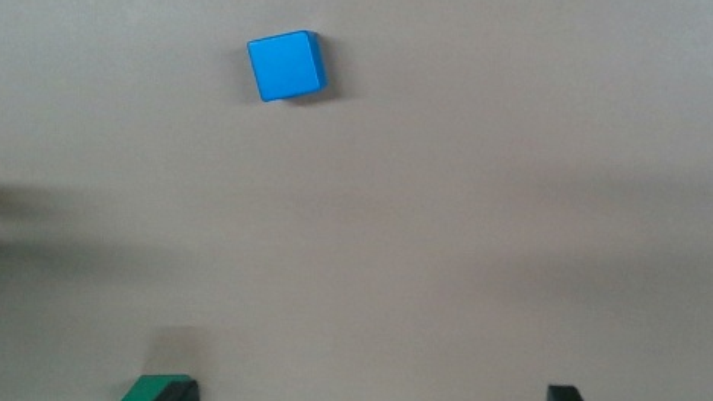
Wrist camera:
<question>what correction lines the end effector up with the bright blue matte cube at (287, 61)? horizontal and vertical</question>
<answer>9.1 centimetres left and 12.2 centimetres up.</answer>
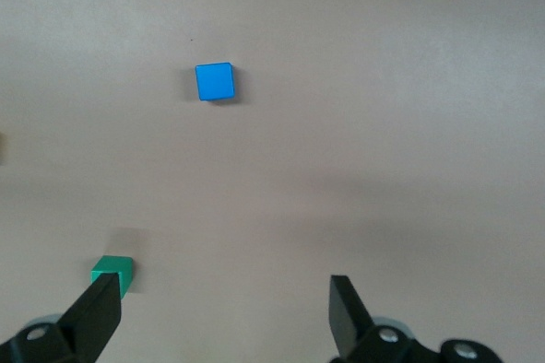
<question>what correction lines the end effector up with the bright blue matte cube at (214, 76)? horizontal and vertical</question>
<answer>3.9 centimetres left and 12.8 centimetres up.</answer>
